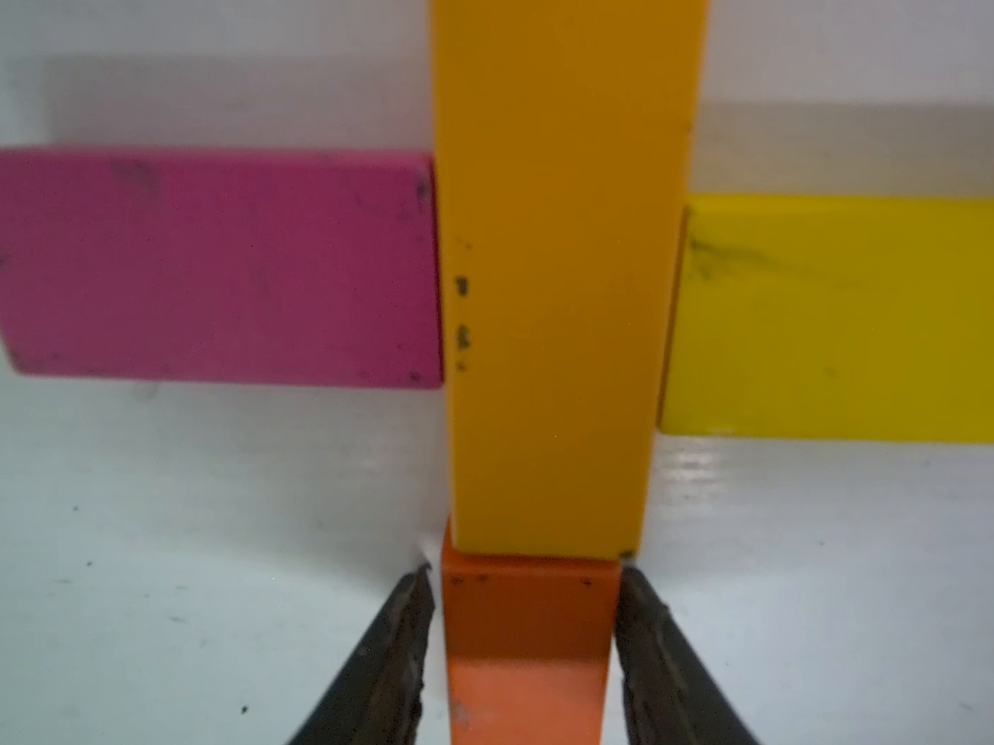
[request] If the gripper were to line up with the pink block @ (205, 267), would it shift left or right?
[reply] left
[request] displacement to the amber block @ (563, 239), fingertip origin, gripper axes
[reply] right 0.005 meters, up 0.071 meters and back 0.007 meters
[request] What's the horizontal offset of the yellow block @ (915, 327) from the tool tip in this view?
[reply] right 0.050 meters
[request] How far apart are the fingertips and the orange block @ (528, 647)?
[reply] approx. 0.016 meters
